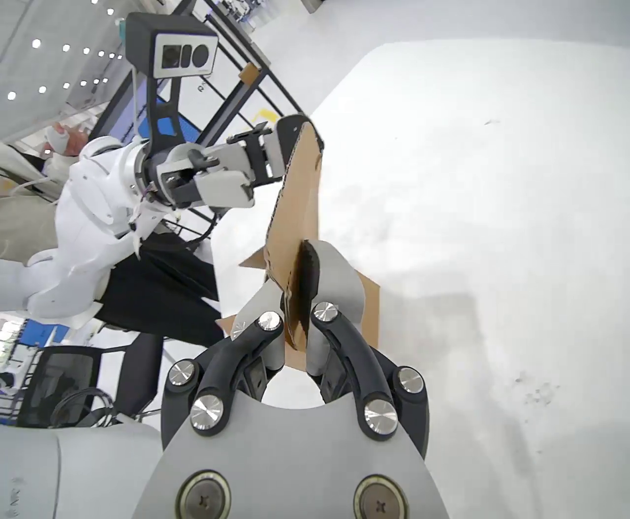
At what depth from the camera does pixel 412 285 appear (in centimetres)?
23.1

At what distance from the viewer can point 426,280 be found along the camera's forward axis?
8.80 inches

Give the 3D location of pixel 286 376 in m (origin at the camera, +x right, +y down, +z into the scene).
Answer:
(-0.021, 0.150, 0.287)

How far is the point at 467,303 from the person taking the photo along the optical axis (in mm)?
192

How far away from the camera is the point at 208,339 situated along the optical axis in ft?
2.645

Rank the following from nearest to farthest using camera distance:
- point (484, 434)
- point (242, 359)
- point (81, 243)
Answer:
point (242, 359) → point (484, 434) → point (81, 243)

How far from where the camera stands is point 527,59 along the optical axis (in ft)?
0.778

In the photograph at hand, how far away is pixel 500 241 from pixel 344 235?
0.173 meters

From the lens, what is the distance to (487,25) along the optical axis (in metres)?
1.178

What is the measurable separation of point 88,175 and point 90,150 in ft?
0.148

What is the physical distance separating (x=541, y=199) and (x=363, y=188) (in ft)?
0.639

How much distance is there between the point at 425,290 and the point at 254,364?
192mm

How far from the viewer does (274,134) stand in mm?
203

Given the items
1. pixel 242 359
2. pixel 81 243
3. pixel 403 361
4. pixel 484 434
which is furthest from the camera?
pixel 81 243

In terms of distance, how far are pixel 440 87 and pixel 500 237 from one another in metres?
0.249

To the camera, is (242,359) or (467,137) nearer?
(242,359)

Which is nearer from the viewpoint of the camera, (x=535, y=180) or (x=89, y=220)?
(x=535, y=180)

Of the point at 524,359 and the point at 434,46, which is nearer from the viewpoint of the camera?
the point at 524,359

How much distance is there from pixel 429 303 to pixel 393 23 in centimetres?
262.4

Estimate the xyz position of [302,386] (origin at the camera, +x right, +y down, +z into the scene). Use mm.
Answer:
(-1, 150, 266)

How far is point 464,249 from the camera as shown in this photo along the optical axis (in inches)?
8.31

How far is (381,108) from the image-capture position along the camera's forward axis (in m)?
0.380

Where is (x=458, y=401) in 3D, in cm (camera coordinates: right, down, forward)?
(11.8, 11.1, 17.0)
